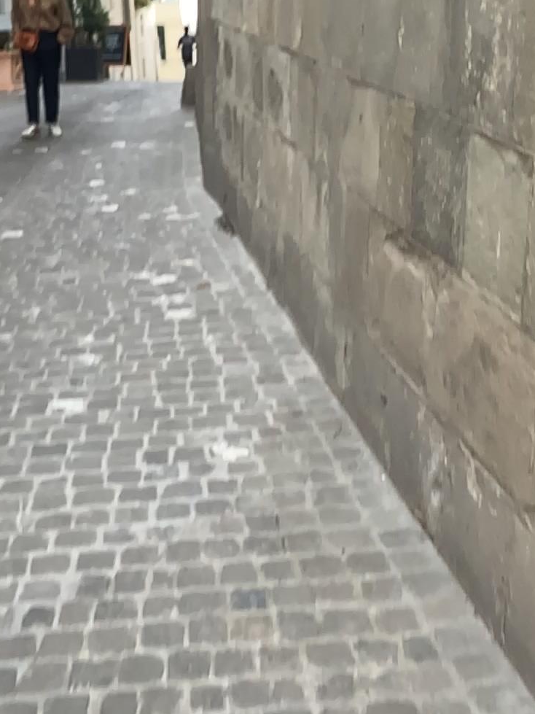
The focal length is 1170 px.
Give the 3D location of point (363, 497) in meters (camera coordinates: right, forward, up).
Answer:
(0.25, 3.14, -0.37)

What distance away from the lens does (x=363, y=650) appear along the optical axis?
8.12 feet

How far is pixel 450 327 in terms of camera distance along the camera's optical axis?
2664mm

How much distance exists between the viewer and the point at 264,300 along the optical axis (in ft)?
15.9

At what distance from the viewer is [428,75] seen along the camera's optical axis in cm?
270

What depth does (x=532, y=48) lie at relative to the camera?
2.11 metres

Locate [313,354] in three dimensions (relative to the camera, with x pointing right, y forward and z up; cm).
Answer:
(16, 415, 1)

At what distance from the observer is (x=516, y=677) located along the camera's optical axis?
7.66 feet

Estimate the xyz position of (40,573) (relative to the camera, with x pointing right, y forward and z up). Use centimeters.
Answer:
(-55, 283, -52)

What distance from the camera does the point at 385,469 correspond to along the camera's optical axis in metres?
3.24

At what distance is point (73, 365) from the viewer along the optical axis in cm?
421

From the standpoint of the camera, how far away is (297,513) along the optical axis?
3.07 m
